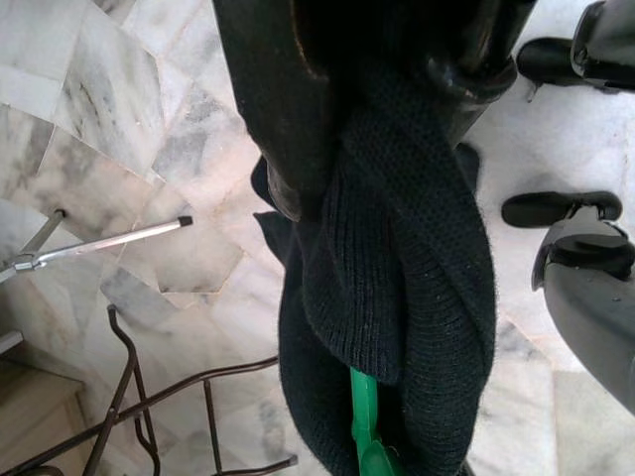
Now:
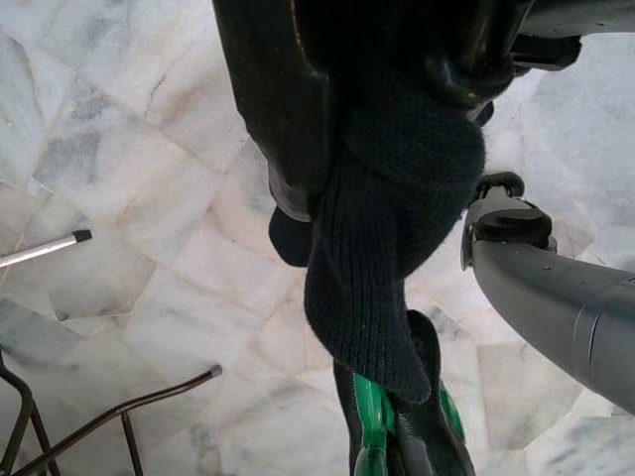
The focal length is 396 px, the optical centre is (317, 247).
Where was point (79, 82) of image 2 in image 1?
[195, 89]
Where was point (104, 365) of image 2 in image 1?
[193, 336]
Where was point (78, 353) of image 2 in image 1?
[173, 322]
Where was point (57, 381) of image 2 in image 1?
[155, 343]
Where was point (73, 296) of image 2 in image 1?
[174, 272]
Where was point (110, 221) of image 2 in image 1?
[209, 210]
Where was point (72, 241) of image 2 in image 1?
[177, 225]
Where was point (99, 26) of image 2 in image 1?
[215, 41]
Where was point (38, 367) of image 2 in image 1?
[141, 329]
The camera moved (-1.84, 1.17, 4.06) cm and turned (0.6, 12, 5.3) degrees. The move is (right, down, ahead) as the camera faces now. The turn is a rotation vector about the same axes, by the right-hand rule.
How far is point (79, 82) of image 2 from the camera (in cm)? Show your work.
Same point in image 1: (195, 89)
Lens distortion: small
Without the rotation = (195, 89) rotated by (-0.6, -12, -5.3) degrees = (81, 96)
Parallax in y = 96 - 82 = 14 px
Pixels from centre = 96 - 247 = -151 px
Depth = (focal length * move down - pixels from centre * move ahead) / parallax = (396 * 1.17 - (-151) * 4.06) / 14 = (463.32 - (-613.06)) / 14 = 1076.38 / 14 = 76.9 cm
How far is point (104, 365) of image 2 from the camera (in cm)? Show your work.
Same point in image 1: (193, 336)
Lens distortion: small
Without the rotation = (193, 336) rotated by (-0.6, -12, -5.3) degrees = (104, 365)
Parallax in x = 104 - 104 = 0 px, too small to triangulate
Depth: about 102.1 cm
